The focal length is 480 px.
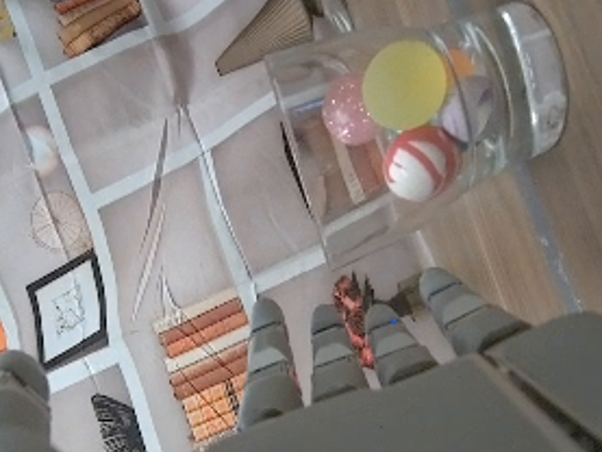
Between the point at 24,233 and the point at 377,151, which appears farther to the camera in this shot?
the point at 24,233

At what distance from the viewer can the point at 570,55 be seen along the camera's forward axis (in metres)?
0.191

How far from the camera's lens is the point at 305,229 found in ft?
1.748

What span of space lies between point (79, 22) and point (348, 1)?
32.6cm

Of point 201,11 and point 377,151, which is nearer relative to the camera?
point 377,151

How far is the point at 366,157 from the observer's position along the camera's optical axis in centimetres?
21.9

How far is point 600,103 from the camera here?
182 mm

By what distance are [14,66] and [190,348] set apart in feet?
1.269

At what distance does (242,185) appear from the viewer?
1.766 feet

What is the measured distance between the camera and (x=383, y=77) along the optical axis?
21.2cm

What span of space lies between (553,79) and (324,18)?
0.402 meters

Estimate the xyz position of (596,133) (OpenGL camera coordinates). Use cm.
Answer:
(10.6, 3.0, -18.9)

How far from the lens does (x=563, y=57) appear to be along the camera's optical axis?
0.640 feet

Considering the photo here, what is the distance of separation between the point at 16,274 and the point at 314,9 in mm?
450

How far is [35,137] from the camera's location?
0.568 metres

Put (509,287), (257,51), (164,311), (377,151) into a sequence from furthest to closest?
(257,51) → (164,311) → (509,287) → (377,151)

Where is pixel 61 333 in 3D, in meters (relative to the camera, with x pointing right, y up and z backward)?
(-0.282, -0.116, -0.538)

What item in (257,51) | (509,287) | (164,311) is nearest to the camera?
(509,287)

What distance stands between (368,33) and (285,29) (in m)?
0.374

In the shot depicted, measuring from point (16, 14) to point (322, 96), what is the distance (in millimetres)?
562

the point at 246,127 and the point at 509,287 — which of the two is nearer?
the point at 509,287

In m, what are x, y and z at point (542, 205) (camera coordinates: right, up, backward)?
(0.115, 0.008, -0.248)

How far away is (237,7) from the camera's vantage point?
588 millimetres
